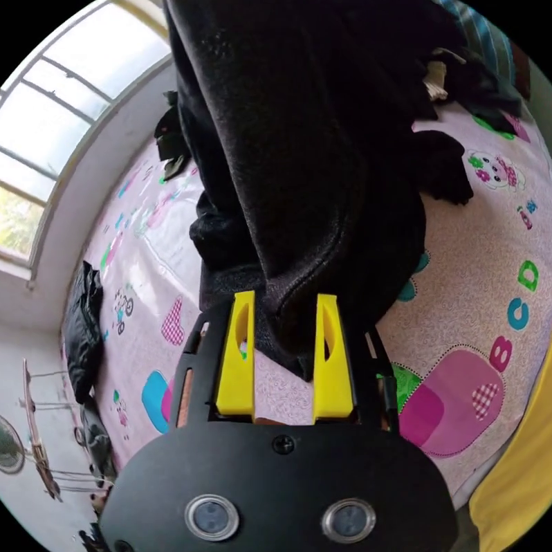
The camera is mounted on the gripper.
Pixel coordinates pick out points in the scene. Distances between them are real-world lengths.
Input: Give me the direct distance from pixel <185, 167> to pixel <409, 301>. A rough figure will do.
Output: around 74 cm
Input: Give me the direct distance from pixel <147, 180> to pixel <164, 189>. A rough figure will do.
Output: around 29 cm
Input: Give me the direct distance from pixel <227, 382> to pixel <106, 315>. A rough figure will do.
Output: around 81 cm
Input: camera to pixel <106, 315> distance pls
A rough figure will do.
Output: around 57 cm
